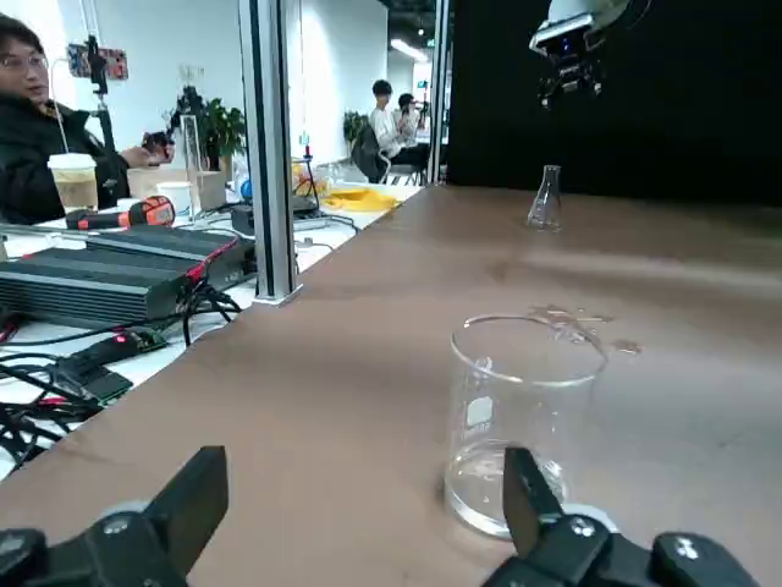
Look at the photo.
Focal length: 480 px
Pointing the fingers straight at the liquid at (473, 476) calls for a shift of 5.6 centimeters to the right and 7.7 centimeters down.
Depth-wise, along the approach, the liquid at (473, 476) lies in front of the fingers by 13.2 centimeters.
